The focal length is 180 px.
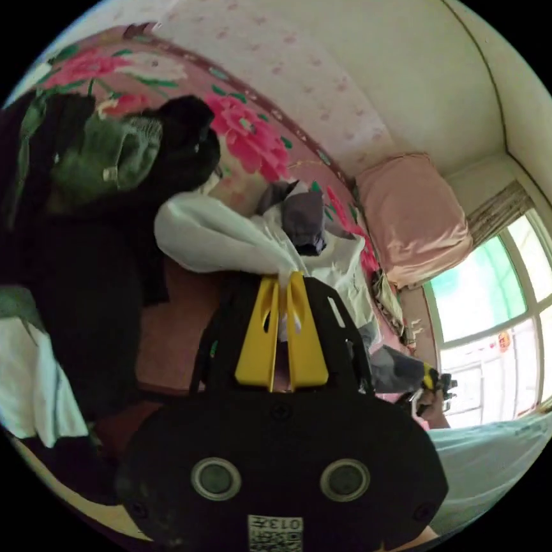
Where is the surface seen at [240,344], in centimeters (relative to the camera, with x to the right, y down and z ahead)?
(-1.5, 3.0, 7.4)

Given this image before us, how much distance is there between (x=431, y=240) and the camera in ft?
3.49

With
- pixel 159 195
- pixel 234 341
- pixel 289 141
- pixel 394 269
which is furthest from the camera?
pixel 394 269

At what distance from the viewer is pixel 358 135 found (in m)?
1.18

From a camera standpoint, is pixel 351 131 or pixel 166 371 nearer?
pixel 166 371

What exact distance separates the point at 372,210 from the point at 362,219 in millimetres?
146

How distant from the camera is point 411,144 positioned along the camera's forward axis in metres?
1.13

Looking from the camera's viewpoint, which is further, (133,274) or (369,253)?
(369,253)

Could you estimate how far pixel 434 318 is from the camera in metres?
1.26

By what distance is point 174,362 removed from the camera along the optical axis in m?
0.23

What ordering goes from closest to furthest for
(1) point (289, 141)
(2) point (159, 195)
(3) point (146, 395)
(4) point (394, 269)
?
(3) point (146, 395) < (2) point (159, 195) < (1) point (289, 141) < (4) point (394, 269)

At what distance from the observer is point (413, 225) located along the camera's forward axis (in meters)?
1.14

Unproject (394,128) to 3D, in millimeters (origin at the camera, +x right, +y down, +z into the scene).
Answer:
(1033, -1303, 1046)

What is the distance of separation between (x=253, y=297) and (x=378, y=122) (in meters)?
1.84

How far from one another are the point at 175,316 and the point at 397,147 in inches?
81.08

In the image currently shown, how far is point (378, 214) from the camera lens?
1.32 metres

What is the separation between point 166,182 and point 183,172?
0.127 feet

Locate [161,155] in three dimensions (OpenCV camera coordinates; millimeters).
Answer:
(-208, -214, 241)

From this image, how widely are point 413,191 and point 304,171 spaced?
108.4 centimetres

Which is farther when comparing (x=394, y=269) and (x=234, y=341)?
(x=394, y=269)

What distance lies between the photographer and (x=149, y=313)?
231 millimetres

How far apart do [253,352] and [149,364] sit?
240 mm

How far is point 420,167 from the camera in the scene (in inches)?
45.38
